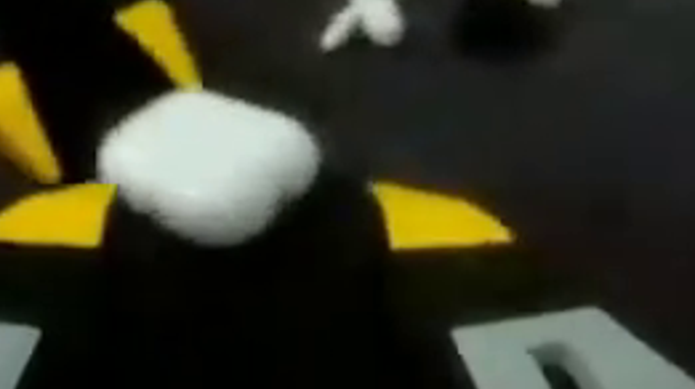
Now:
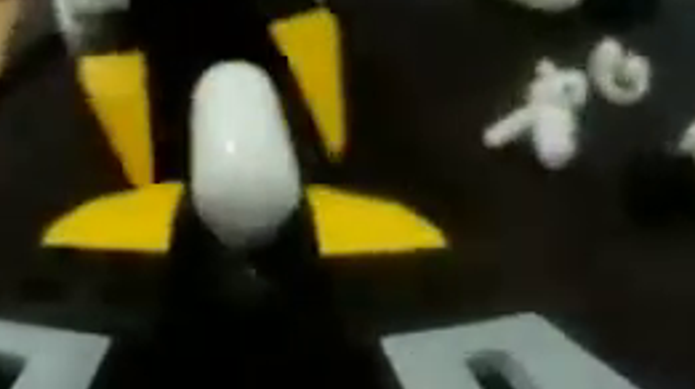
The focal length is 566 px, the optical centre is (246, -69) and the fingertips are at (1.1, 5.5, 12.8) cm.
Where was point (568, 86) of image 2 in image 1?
out of view
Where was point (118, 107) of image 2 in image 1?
[7, 113]
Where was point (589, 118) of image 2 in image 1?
out of view
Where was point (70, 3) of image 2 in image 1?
out of view
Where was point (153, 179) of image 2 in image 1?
[63, 175]
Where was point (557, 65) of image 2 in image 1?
out of view
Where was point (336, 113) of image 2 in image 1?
[187, 65]
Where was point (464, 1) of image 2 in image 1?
out of view
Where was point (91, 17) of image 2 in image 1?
out of view
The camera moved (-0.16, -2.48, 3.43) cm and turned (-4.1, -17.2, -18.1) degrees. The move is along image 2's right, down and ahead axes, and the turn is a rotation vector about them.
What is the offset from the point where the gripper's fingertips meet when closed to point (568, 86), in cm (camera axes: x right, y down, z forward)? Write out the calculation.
In image 1: out of view, so can't triangulate
Depth ≈ 18.2 cm
Right of the camera ≈ 12.1 cm
Down from the camera ≈ 5.8 cm
Offset = (right, down, depth) - fingertips = (12.1, 5.8, 18.2) - (1.1, 5.5, 12.8) = (11.0, 0.3, 5.4) cm
Is that point where the fingertips would close? no
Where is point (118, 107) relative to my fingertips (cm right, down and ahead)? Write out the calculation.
In image 1: (7, 113)
Lens distortion: significant, but it mostly cancels in the depth
With the camera's turn undone = (7, 113) rotated by (4.1, 17.2, 18.1) degrees = (156, 7)
Shift in y = 7 - 107 = -100 px
Pixels from centre = 7 - (-69) = 76 px
Depth = (focal length × move down - pixels from centre × move ahead) / shift = (566 × (-2.48) - 76 × 3.43) / (-100) = (-1403.68 - 260.68) / (-100) = -1664.36 / (-100) = 16.6 cm
Right of the camera ≈ -4.0 cm
Down from the camera ≈ 5.5 cm
Offset = (right, down, depth) - fingertips = (-4.0, 5.5, 16.6) - (1.1, 5.5, 12.8) = (-5.1, 0.0, 3.8) cm
Is that point where the fingertips would close? no
